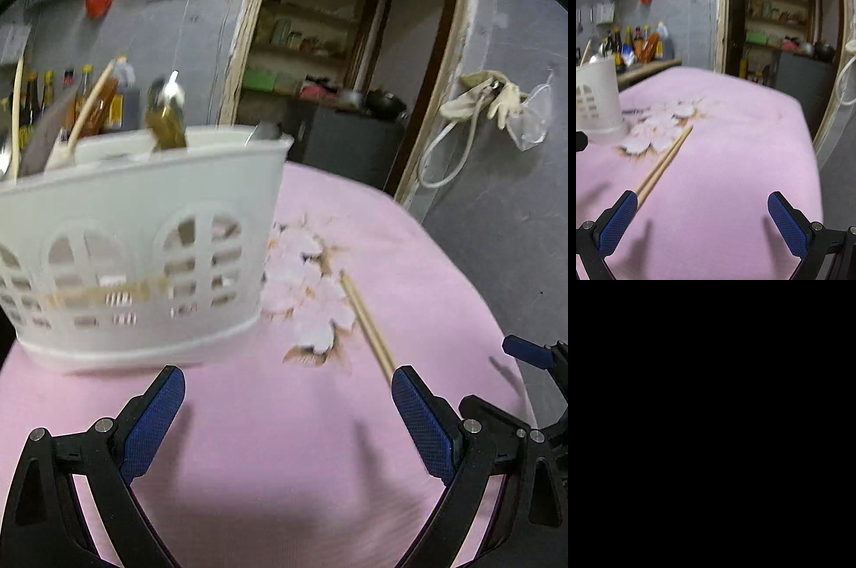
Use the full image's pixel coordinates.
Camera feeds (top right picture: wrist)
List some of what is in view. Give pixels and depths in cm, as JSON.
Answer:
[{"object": "doorway", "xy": [779, 27], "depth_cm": 149.2}]

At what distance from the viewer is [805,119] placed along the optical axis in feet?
3.82

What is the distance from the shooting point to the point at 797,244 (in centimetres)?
6.3

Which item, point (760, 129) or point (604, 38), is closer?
point (760, 129)

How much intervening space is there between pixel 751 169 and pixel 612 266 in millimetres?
183

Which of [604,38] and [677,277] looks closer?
[677,277]

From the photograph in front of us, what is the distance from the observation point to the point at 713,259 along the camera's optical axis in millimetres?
101

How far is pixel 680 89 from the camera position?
0.38 meters

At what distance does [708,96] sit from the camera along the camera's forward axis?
355 millimetres

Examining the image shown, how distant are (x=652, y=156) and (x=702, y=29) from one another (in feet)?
2.68

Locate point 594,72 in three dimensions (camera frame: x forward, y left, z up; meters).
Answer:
(0.147, 0.157, 0.092)

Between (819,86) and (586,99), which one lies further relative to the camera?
(819,86)

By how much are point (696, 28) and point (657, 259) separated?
95.3cm

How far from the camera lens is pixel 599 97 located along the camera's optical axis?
169 millimetres

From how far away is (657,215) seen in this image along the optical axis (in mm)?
131

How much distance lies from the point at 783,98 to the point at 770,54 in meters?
1.73

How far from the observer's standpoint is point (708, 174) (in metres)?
0.18

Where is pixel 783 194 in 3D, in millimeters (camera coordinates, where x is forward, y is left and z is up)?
(156, -76, -59)
